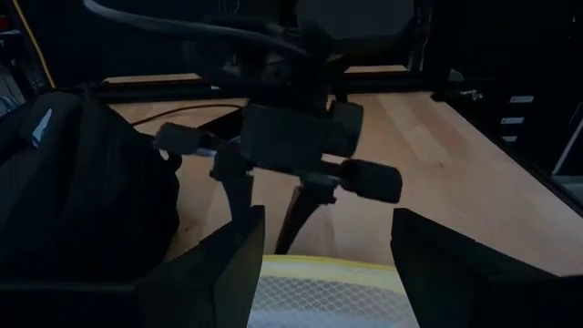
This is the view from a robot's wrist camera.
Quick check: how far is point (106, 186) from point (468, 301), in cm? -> 21.4 cm or so.
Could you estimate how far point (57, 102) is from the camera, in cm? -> I'd estimate 20.8 cm.
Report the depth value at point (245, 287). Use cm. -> Around 8.0 cm.
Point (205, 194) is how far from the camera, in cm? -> Point (205, 194) sits about 33.9 cm away.
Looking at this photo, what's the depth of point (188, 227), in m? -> About 0.298 m.
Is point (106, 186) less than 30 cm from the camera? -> yes
